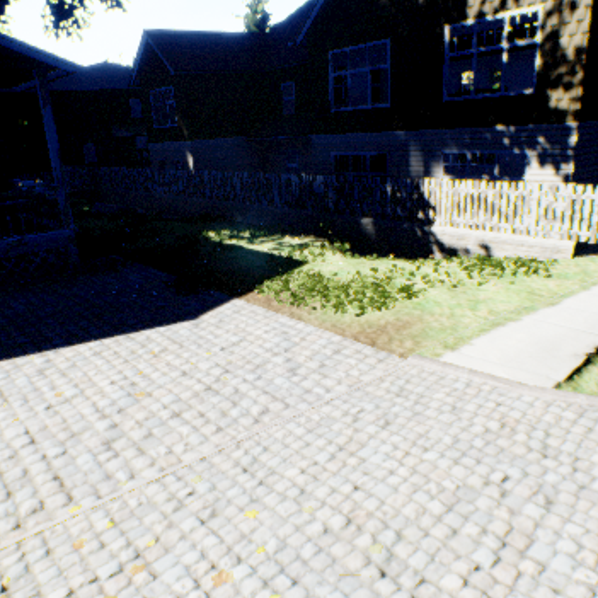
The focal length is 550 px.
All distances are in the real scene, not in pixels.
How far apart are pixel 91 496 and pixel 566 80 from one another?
49.0ft

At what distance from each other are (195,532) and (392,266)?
8428 mm

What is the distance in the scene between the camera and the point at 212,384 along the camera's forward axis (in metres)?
6.78

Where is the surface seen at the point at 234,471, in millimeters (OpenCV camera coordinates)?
(-616, 1611, 4985)

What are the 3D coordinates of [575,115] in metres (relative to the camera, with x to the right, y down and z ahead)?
(6.93, -4.63, 14.57)

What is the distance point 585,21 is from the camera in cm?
1394

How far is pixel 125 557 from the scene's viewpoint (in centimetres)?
395

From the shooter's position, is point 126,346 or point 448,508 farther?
point 126,346

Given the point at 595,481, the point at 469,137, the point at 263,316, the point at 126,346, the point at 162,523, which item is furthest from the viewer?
the point at 469,137

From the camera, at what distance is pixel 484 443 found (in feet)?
17.1

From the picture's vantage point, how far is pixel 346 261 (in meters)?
12.8

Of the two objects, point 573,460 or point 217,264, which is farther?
point 217,264

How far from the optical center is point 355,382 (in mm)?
6673

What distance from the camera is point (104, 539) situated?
4.16 m

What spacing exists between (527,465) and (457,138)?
46.3 feet

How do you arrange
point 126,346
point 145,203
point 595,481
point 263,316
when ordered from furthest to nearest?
1. point 145,203
2. point 263,316
3. point 126,346
4. point 595,481

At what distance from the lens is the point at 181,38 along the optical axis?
30.0 meters

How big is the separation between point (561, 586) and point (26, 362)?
23.3ft

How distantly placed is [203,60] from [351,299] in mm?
24305

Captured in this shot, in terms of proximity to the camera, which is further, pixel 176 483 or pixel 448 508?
pixel 176 483

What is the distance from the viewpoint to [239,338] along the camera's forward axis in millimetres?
8249

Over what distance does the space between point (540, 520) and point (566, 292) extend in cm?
590

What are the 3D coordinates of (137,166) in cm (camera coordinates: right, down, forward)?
(-1546, -1246, 5108)
